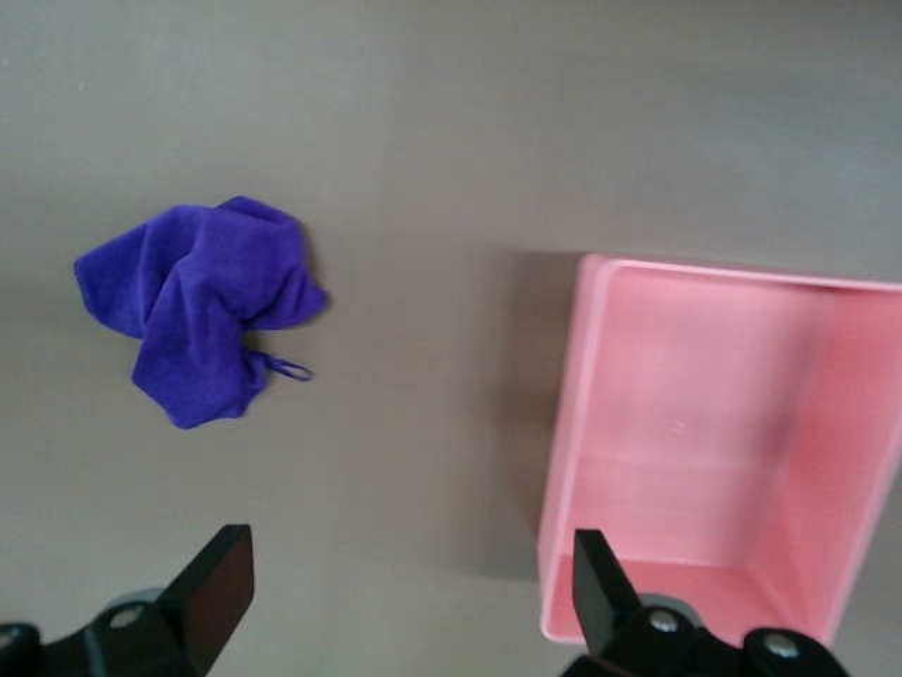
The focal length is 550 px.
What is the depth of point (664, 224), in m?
0.446
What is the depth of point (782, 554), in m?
0.502
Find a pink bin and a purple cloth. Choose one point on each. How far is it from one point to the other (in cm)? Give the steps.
Pink bin: at (727, 430), depth ~ 49.6 cm
Purple cloth: at (199, 275), depth ~ 42.1 cm
Offset in the image plane ~ 46.7 cm
Depth offset = 49.6 - 42.1 = 7.5 cm
Total distance = sqrt(offset in the image plane**2 + depth offset**2) = sqrt(46.7**2 + 7.5**2) = 47.3 cm
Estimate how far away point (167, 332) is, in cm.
44.6
